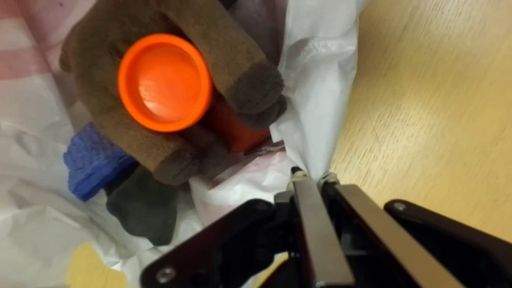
<question>is the orange lid at (164, 81) thinner than 1 inch across
Yes or no?</question>
<answer>no</answer>
<question>Order the brown plush toy and the white bag by distance to the camera: which is closest?</question>
<answer>the brown plush toy</answer>
